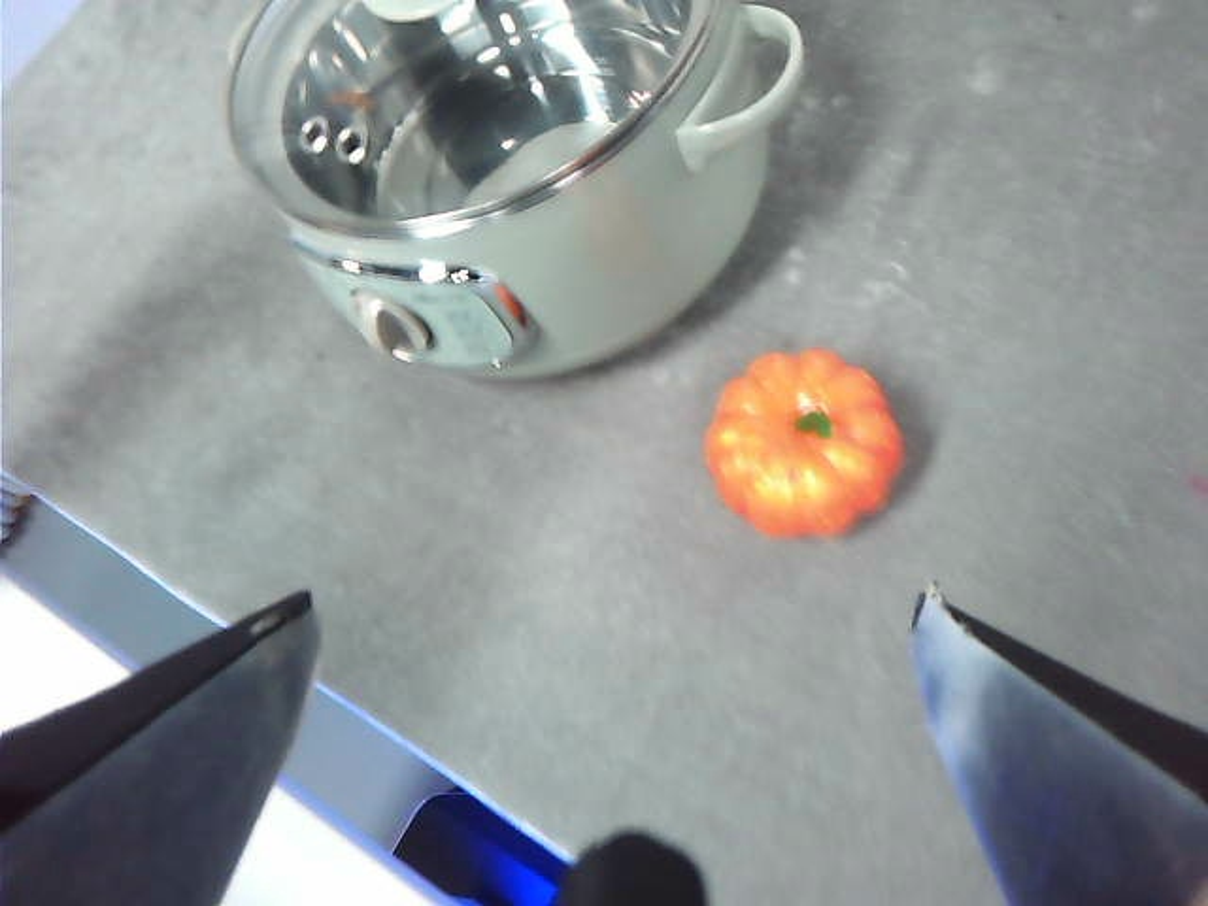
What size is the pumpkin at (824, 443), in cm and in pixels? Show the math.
Actual size ≈ 8.3 cm
Edges: (704, 443), (905, 443)
Size in the image = 905 - 704 = 201 px
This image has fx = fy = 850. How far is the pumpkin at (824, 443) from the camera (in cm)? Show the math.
Depth = focal length × actual size / size in the image = 850 × 8.3 / 201 = 35.1 cm
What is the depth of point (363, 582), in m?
0.437
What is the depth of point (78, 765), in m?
0.078
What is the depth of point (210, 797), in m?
0.099
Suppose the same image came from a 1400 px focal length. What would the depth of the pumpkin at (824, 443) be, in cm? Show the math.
Depth = focal length × actual size / size in the image = 1400 × 8.3 / 201 = 57.8 cm
